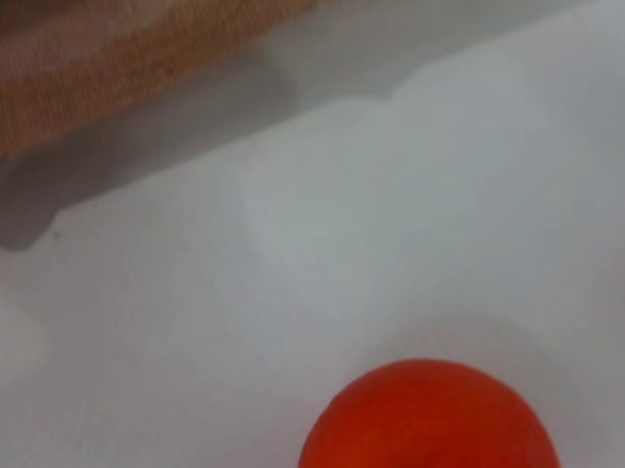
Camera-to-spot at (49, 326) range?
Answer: approx. 24.9 cm
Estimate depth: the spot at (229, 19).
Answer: approx. 24.2 cm
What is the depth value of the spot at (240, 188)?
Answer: approx. 26.3 cm
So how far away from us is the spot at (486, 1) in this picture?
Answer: approx. 28.6 cm
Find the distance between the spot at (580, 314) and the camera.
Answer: approx. 24.6 cm
